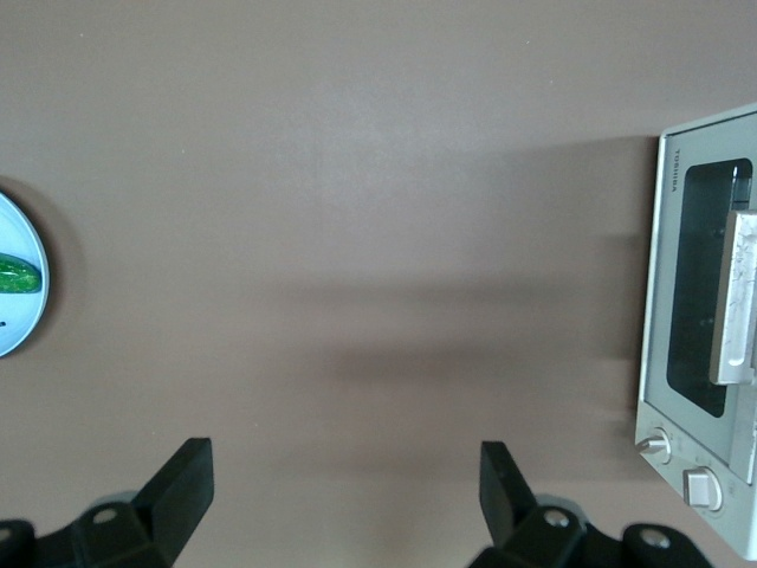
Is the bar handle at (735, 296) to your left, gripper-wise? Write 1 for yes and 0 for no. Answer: 0
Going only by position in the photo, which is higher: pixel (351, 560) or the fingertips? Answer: The fingertips
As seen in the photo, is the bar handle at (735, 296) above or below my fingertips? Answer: Above
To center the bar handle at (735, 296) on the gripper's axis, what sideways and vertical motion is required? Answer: 273 mm right and 21 mm up
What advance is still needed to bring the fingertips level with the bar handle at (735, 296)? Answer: Around 190 mm
